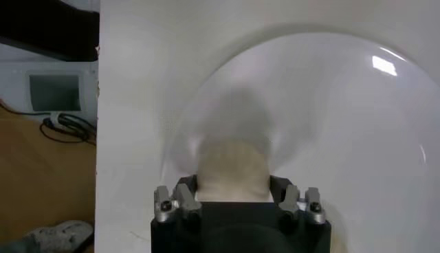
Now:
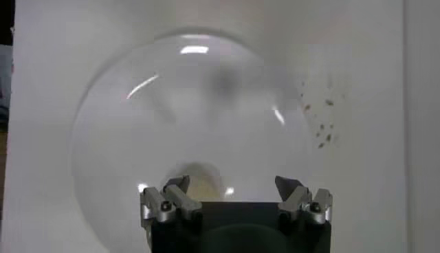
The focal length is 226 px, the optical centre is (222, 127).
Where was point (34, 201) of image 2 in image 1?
[124, 240]
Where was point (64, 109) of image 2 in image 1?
[150, 135]
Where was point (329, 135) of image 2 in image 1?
out of view
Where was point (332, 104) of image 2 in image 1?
out of view
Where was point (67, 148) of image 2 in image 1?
[155, 181]
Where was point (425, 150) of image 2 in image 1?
out of view
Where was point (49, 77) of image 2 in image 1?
[134, 98]
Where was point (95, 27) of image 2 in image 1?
[182, 35]
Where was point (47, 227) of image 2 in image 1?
out of view
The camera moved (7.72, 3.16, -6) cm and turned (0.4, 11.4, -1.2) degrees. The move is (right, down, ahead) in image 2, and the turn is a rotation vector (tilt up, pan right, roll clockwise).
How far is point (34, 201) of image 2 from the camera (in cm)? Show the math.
In image 1: (124, 240)
Lens distortion: small
Corrected for the turn = (124, 240) rotated by (-0.4, -11.4, 1.2) degrees = (61, 253)
Disparity in y = 253 - 201 = 52 px
Pixels from centre = 253 - 127 = 126 px
Depth = (focal length × move down - pixels from centre × move ahead) / disparity = (226 × 3.16 - 126 × (-6)) / 52 = (714.16 - (-756)) / 52 = 1470.16 / 52 = 28.3 cm
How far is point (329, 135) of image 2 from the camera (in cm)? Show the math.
In image 1: out of view, so can't triangulate
Depth by eye ≈ 36.2 cm
